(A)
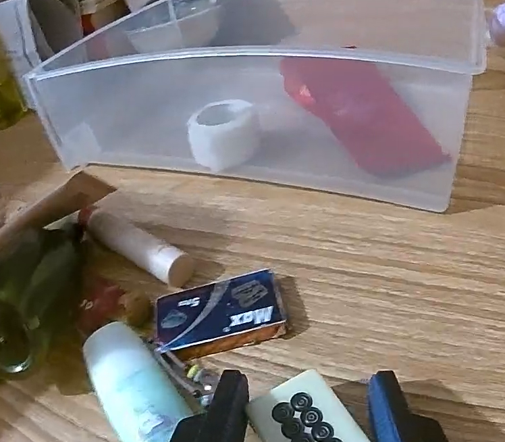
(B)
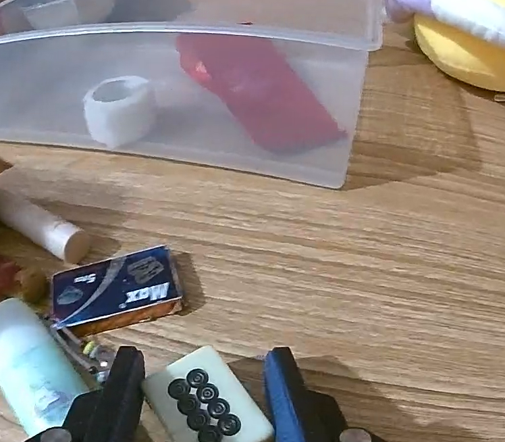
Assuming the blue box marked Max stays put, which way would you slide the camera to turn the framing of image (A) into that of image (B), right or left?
right
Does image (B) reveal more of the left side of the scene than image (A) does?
no
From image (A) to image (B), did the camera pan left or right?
right
